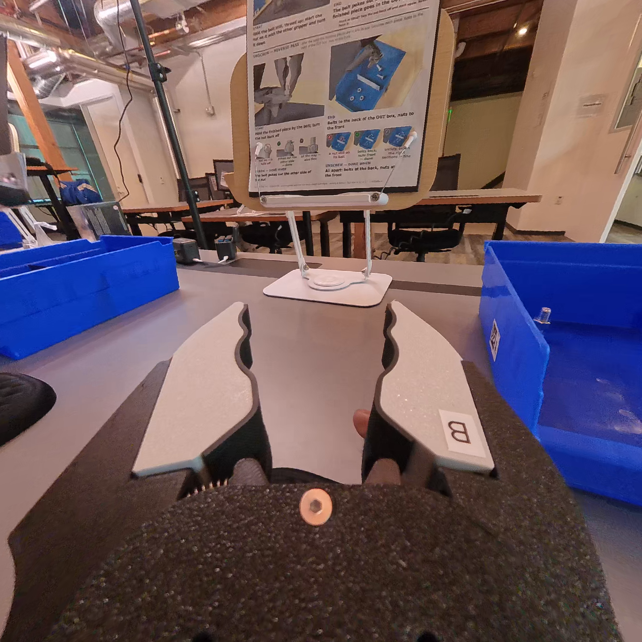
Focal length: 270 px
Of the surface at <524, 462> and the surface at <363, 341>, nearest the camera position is the surface at <524, 462>.
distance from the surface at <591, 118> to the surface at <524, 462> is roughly 495.1 cm
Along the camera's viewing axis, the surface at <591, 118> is 312.2 cm out.
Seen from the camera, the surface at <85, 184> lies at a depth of 389.0 cm.
